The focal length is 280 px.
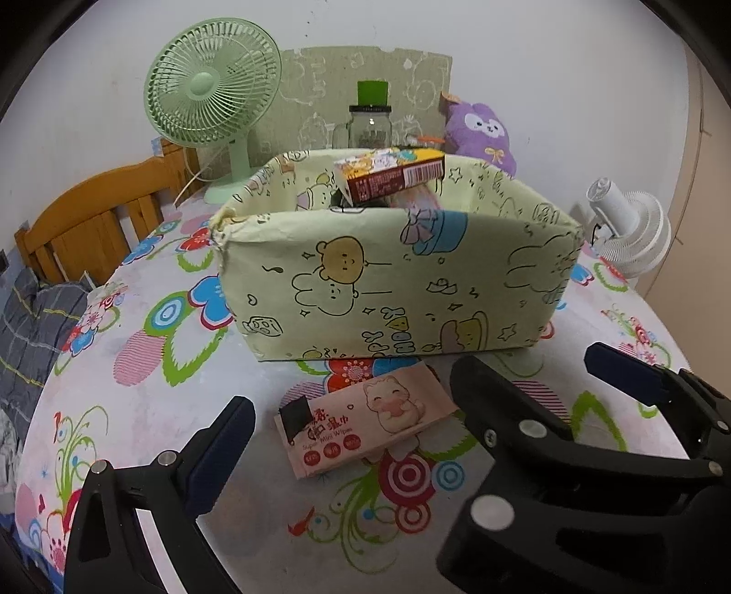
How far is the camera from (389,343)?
0.160 m

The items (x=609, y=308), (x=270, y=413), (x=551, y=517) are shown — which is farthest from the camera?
(x=609, y=308)

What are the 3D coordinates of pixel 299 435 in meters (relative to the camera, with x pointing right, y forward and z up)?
(-0.035, 0.133, -0.060)

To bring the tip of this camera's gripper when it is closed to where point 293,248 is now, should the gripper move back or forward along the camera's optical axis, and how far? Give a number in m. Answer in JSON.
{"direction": "back", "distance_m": 0.021}

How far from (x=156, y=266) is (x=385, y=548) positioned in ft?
1.155

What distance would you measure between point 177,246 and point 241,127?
198 mm

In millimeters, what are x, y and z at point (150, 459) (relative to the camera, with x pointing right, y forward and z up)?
(-131, 115, -84)

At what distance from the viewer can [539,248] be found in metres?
0.118

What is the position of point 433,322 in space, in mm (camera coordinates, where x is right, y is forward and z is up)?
(35, 150, -2)

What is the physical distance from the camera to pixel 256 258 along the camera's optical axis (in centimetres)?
11.0

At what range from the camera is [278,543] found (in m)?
0.096

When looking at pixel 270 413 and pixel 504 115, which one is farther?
pixel 504 115

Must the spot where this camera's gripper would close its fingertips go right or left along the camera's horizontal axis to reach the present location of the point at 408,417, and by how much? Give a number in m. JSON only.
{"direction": "right", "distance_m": 0.021}

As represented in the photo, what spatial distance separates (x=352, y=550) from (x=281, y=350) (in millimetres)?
117

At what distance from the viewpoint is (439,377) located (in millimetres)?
166

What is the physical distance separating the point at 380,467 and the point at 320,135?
0.602 m

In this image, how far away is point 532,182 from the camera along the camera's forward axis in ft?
1.945

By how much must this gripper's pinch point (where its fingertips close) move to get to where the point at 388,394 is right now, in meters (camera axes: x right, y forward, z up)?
(0.011, 0.018, -0.006)

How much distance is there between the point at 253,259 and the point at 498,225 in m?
0.107

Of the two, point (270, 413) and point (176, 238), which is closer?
point (270, 413)

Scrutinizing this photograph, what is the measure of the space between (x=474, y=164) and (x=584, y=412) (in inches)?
8.98

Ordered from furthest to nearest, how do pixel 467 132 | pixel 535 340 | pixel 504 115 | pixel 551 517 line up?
pixel 504 115 → pixel 467 132 → pixel 535 340 → pixel 551 517

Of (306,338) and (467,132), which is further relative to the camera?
(467,132)

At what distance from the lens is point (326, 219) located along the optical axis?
0.104 meters

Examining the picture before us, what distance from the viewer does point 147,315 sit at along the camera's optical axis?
203 millimetres

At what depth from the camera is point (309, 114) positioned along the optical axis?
461mm

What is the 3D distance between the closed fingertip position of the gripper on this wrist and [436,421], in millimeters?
43
